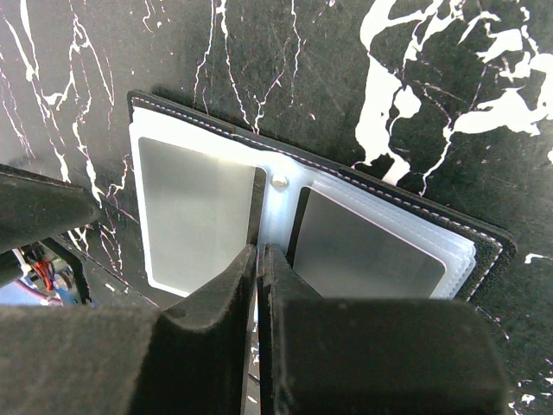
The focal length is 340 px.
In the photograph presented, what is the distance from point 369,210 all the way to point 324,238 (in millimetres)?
21

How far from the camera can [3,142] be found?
0.872 ft

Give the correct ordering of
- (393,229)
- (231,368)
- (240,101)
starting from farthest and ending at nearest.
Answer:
(240,101) > (393,229) > (231,368)

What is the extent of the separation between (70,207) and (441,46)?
145mm

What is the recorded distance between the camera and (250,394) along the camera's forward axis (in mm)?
92

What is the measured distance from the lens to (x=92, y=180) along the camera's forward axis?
21.7cm

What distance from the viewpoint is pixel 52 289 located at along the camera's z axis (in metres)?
0.35

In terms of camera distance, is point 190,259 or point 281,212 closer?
point 281,212

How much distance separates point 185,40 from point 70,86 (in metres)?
0.10

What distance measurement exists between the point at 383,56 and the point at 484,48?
2.5cm

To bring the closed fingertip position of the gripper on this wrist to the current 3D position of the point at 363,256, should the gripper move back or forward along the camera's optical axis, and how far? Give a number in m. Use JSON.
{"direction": "back", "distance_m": 0.033}

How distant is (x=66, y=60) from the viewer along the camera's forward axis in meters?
0.18

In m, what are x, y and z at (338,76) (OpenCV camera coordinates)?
(0.019, -0.042, 0.105)

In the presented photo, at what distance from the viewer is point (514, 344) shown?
0.369 feet

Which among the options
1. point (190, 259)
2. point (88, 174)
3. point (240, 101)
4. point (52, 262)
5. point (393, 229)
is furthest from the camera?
point (52, 262)

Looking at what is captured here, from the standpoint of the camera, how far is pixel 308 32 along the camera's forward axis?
0.342 ft

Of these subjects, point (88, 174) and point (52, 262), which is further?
point (52, 262)

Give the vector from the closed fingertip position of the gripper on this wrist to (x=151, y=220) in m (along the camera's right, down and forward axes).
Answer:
(-0.051, -0.012, 0.010)

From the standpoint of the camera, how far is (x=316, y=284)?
136 millimetres

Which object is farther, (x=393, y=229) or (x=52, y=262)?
(x=52, y=262)

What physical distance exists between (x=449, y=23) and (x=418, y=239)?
0.192 feet

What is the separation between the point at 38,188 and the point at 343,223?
0.385 ft

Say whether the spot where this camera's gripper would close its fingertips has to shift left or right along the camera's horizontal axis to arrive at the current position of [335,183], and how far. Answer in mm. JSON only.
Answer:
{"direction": "right", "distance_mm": 28}

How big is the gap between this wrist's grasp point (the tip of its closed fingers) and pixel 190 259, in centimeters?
3.8

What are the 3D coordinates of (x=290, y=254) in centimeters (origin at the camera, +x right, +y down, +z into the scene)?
(0.6, 1.8, 13.8)

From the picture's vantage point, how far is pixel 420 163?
0.340ft

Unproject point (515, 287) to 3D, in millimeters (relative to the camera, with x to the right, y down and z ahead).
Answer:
(74, 24, 104)
